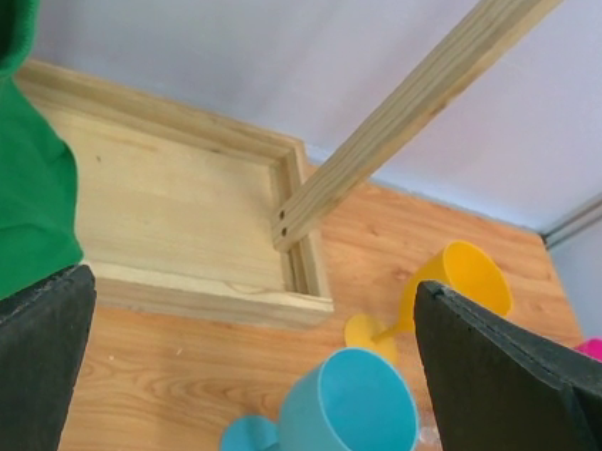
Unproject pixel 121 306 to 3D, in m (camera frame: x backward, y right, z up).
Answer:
(-0.498, -0.164, -0.074)

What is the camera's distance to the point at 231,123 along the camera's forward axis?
0.650 m

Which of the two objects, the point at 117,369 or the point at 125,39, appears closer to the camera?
the point at 117,369

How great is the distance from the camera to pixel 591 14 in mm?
659

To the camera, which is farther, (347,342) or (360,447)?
(347,342)

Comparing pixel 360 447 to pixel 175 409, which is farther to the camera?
pixel 175 409

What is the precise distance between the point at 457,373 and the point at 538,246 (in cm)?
94.9

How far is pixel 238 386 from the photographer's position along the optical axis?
0.527 meters

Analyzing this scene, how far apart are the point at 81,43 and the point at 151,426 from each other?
40.9cm

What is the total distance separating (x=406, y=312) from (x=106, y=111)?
391 millimetres

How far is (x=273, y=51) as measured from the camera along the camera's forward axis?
0.639m

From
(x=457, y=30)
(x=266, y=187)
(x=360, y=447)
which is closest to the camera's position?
(x=360, y=447)

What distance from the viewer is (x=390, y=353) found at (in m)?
0.657

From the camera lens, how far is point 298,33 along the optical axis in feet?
2.044

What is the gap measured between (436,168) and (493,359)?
0.779m

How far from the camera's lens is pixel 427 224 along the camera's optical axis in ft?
2.763

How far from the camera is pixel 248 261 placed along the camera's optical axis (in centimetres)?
60.8

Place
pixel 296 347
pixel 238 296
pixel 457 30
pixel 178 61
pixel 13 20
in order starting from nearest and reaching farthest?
pixel 13 20 < pixel 457 30 < pixel 238 296 < pixel 296 347 < pixel 178 61

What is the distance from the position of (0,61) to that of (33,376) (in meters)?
0.148

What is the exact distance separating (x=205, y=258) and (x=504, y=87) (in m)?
0.450

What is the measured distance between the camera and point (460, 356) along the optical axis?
0.118m

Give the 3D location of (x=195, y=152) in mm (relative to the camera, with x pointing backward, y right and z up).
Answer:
(-650, -125, 86)

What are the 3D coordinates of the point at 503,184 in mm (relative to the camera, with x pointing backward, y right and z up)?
(-914, 321, 66)
